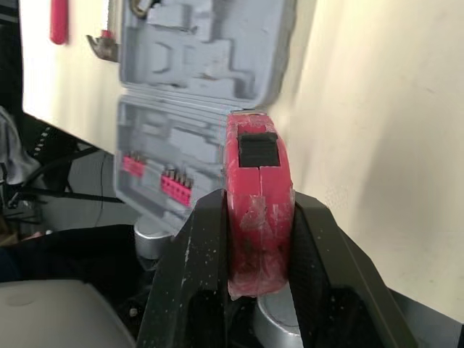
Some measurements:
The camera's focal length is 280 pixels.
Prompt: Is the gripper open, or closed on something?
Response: It is closed on a worn red object.

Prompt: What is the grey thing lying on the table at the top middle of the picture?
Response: An open plastic tool case.

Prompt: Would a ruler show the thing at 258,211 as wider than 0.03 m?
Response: no

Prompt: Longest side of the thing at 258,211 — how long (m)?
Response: 0.061

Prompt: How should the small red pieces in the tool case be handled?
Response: Gently, so they don't spill out.

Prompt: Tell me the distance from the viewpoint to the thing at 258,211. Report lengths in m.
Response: 0.072

